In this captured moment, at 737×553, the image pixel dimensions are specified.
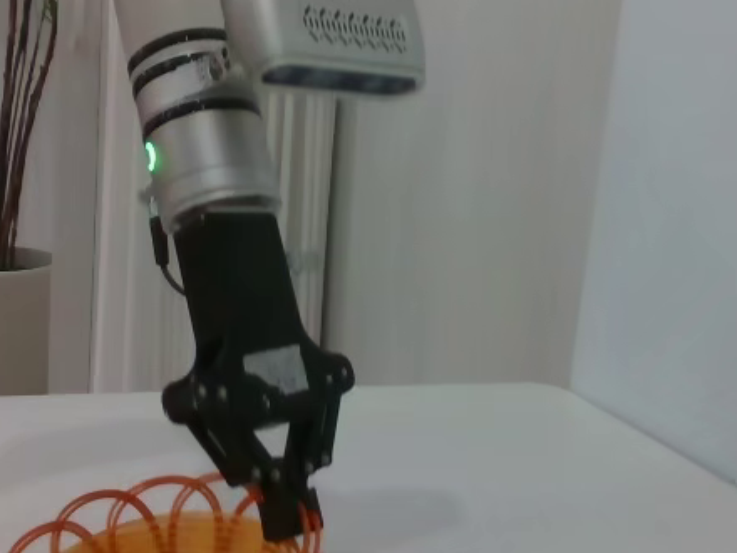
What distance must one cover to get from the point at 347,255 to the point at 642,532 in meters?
1.27

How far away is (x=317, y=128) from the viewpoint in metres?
1.84

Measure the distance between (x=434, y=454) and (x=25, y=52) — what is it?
77.53 inches

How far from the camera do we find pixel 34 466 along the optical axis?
0.58 m

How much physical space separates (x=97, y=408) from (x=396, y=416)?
206mm

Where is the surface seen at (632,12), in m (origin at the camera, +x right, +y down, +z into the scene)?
(0.195, -0.196, 0.761)

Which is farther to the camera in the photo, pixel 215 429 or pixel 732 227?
pixel 732 227

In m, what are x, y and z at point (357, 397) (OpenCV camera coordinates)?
(-0.008, 0.089, 0.748)

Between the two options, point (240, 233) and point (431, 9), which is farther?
point (431, 9)

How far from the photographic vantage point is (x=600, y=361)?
79.1 centimetres

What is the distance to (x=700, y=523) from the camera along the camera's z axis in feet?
1.90

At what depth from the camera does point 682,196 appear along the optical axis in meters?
0.70

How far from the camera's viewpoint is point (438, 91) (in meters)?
1.42

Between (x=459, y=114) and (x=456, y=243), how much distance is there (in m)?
0.17

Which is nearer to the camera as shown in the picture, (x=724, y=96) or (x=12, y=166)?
(x=724, y=96)

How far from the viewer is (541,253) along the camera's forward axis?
1.15 meters

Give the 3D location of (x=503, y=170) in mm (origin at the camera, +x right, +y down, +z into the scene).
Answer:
(163, -129, 1237)

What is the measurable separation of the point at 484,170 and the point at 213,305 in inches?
35.57

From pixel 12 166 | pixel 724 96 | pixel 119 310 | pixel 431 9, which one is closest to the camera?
pixel 724 96

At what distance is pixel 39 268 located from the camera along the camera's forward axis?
83.91 inches

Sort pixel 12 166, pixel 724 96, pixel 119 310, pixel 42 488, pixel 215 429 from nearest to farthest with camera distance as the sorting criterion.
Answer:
1. pixel 215 429
2. pixel 42 488
3. pixel 724 96
4. pixel 119 310
5. pixel 12 166

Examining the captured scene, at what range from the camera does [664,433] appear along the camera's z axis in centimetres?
71.5

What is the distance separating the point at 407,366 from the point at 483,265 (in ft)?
0.98
